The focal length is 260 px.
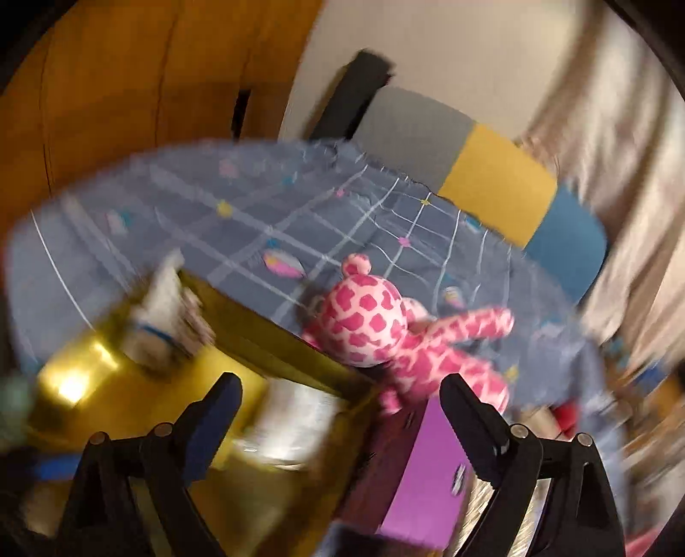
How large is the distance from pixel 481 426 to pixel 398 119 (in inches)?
39.02

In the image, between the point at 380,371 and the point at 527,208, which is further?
the point at 527,208

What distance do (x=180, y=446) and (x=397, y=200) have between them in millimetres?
707

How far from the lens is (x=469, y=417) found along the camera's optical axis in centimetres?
7.9

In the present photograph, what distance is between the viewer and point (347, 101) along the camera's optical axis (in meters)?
0.843

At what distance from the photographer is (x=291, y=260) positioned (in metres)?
0.395

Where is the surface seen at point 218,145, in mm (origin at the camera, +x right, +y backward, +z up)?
(-354, -614, 449)

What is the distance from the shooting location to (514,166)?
26.89 inches

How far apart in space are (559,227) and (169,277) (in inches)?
43.52

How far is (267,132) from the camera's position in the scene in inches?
43.47

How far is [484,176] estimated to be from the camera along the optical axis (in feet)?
2.411

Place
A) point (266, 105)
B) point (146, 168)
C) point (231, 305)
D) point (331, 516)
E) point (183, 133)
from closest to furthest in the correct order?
point (331, 516) → point (231, 305) → point (146, 168) → point (183, 133) → point (266, 105)

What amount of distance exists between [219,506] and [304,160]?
0.801m

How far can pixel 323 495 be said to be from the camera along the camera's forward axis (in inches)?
7.55

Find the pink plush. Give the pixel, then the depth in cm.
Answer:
(377,330), 24.5 cm

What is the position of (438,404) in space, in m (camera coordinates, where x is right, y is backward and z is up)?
(0.070, -0.168, -0.075)

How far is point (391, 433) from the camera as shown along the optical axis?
0.179 meters

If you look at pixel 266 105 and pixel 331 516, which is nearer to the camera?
pixel 331 516
